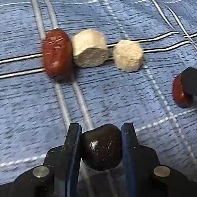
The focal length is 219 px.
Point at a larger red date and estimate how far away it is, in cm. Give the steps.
Position in the image: (57, 54)
Edge pixels: (42, 54), (72, 53)
Size in pixels = sqrt((72 - 42)**2 + (54 - 53)**2) = 30 px
True size ~ 2.4 cm
Distance = focal length * true size / size in pixels = 219 * 2.4 / 30 = 17.5 cm
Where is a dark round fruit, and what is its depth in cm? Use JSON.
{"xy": [102, 149], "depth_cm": 10.9}
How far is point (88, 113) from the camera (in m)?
0.160
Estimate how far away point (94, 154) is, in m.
0.109
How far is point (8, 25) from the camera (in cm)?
19.8
